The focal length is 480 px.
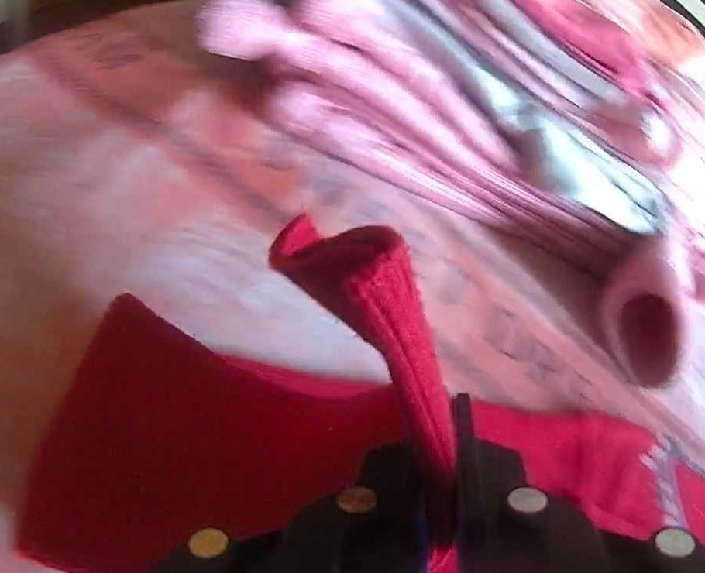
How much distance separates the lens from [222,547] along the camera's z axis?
0.067 meters

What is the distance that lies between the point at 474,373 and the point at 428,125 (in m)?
0.185

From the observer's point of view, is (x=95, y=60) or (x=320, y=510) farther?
(x=95, y=60)

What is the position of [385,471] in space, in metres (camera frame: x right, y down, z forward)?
(0.006, 0.036, 0.088)

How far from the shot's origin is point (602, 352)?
1.278ft

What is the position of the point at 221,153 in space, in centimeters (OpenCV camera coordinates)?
(-10.1, -9.9, 34.0)

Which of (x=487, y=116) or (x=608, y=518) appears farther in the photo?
(x=487, y=116)

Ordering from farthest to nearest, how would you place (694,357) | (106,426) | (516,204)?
(694,357), (516,204), (106,426)

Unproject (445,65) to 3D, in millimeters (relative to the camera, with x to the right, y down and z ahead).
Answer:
(65, -170, 331)

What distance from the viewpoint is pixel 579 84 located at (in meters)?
0.325

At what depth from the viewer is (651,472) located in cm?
31.5

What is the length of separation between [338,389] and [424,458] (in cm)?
18.0

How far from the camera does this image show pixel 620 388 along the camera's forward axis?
37.4 cm

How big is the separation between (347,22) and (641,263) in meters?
0.310

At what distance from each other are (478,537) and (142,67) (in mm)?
461

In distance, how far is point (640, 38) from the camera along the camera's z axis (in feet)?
2.046

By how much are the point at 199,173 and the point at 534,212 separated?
0.274m

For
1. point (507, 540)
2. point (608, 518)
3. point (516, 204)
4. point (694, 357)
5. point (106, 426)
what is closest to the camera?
point (507, 540)

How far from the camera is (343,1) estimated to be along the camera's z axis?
30.6 centimetres

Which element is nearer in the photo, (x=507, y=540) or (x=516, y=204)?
(x=507, y=540)

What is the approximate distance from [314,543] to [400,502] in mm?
18

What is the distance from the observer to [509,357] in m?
0.338

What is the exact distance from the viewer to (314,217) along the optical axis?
336 millimetres
